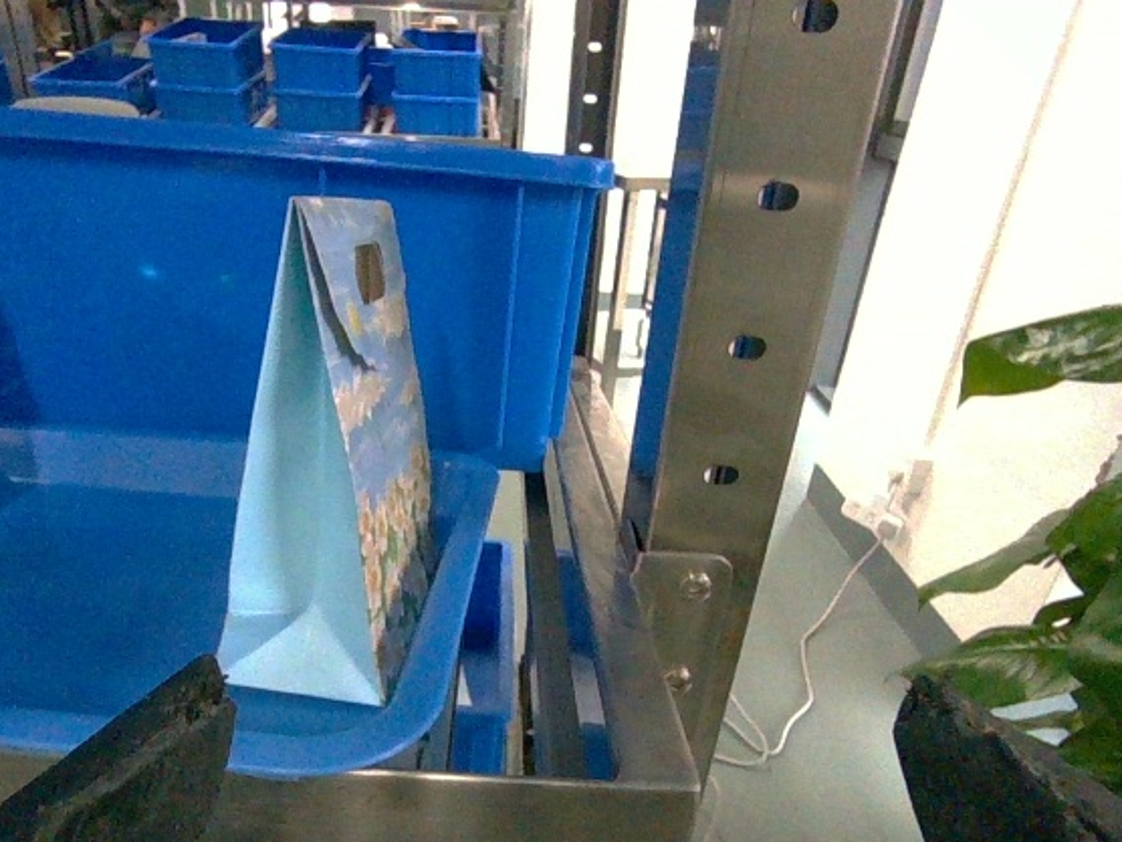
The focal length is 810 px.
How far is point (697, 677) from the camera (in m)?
0.347
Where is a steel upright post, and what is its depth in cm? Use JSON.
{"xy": [747, 303], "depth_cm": 26.9}
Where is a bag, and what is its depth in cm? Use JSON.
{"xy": [335, 475], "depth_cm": 24.3}
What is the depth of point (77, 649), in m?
0.296
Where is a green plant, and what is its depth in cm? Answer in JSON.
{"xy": [1090, 530], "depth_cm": 83.7}
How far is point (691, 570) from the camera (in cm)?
32.0
